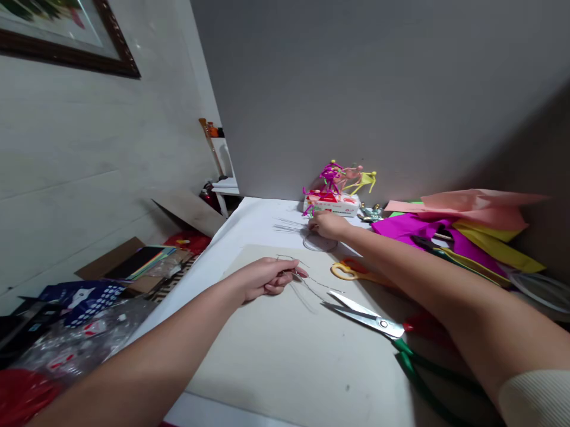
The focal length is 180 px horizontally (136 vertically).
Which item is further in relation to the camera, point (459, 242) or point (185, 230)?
point (185, 230)

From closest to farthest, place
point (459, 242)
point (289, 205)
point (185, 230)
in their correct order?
1. point (459, 242)
2. point (289, 205)
3. point (185, 230)

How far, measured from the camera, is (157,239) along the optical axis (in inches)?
55.90

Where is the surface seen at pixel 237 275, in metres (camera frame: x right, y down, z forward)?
(-0.070, 0.123, 0.279)

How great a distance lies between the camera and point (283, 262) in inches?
12.37

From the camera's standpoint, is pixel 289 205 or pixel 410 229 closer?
pixel 410 229

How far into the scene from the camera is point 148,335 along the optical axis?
214mm

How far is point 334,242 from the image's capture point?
0.460m

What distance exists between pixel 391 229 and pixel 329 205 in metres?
0.188

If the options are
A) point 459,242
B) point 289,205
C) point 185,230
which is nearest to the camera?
point 459,242

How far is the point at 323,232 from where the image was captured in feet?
1.360

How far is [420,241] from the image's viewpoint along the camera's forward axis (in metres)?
0.423

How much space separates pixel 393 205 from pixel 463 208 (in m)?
0.165

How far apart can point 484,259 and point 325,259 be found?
1.118 feet

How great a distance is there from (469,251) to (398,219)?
16.8 centimetres

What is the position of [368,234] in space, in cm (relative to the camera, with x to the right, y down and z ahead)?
(15.8, 5.2, 34.1)

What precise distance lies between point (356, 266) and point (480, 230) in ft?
1.061

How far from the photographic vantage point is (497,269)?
1.140 ft

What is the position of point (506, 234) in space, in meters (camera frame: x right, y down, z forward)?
(0.496, 0.064, 0.383)

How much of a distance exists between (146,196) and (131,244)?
0.425m

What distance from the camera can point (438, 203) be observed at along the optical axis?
1.463 ft

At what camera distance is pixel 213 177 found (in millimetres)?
2025
